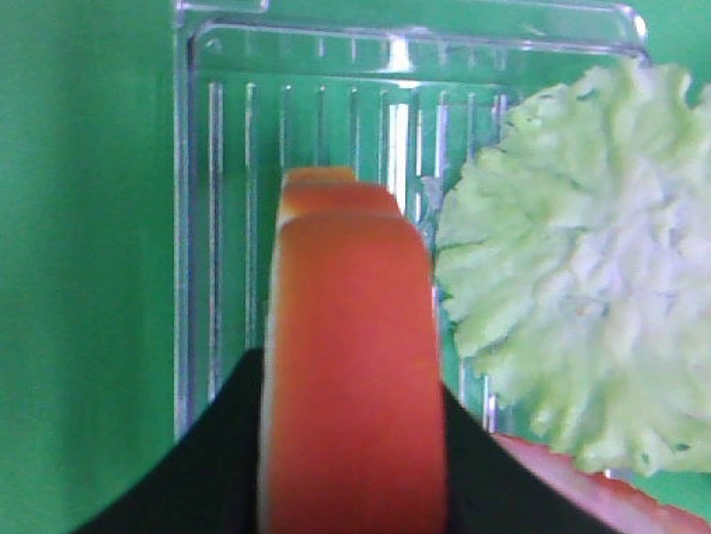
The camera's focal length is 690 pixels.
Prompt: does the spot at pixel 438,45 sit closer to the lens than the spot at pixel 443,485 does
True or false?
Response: false

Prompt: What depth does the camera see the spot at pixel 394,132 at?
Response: 227 millimeters

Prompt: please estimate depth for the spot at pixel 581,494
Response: 221 millimeters

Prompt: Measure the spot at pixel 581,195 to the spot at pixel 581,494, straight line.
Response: 91 millimeters

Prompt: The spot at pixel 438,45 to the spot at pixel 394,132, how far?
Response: 32 millimeters

